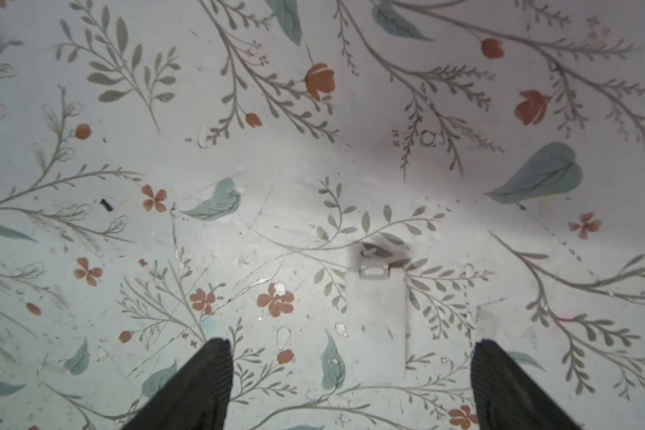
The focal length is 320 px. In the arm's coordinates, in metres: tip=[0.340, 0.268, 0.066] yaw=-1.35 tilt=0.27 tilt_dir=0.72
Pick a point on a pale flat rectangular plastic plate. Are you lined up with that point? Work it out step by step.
Pale flat rectangular plastic plate: at (376, 329)
Where the gripper would land: (362, 278)
Error right in the image: about 0.007 m
Error up in the image: about -0.023 m
Image right, in the arm's axes = (cos(yaw), sin(yaw)) = (cos(-1.35), sin(-1.35)) = (0.219, -0.976)
Image up, in the arm's axes = (-sin(yaw), cos(yaw)) = (0.976, 0.219)
Move = error right * image right + error up * image up = 0.007 * (0.219, -0.976) + (-0.023) * (0.976, 0.219) = (-0.021, -0.012) m
Target = tip + move = (0.340, 0.268) + (-0.021, -0.012) = (0.319, 0.256) m
Length of the move = sqrt((-0.021)^2 + (-0.012)^2) = 0.024 m
Lined up (within 0.02 m)? 0.024 >= 0.02, so no
